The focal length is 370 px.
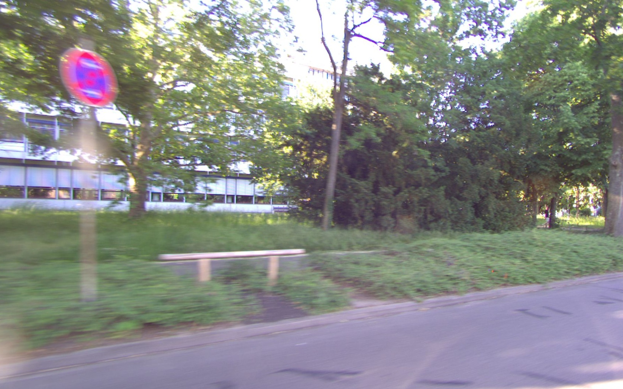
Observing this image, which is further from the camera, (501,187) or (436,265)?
(501,187)

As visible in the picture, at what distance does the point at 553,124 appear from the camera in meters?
16.7

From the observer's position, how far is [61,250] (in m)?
8.85

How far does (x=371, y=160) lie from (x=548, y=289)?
28.1 ft

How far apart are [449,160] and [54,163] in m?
38.1

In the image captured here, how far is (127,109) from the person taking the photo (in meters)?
10.5

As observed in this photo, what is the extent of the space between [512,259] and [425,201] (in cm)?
997

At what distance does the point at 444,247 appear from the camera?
8.10 metres

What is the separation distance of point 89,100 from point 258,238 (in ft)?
23.3

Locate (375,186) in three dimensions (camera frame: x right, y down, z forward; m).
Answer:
(2.81, -0.32, 15.89)

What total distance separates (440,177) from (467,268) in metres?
10.5

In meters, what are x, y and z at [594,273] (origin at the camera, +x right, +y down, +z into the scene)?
(6.95, 1.85, 8.64)

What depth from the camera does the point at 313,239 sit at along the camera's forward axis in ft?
38.1

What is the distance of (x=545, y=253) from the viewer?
27.0 feet

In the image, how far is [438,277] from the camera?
6.69 meters

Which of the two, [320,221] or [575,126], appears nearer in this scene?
[320,221]

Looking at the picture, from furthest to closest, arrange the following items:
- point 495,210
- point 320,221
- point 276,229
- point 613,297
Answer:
point 495,210 → point 320,221 → point 276,229 → point 613,297

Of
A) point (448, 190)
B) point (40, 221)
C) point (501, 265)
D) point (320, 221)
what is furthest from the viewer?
point (448, 190)

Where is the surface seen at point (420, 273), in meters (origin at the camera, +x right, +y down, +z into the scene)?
(2.05, 1.42, 6.71)

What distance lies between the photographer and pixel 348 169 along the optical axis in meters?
17.3

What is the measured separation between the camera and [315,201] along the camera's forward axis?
15.2 metres

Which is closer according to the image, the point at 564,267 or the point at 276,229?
the point at 564,267

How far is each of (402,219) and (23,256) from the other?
11.6m
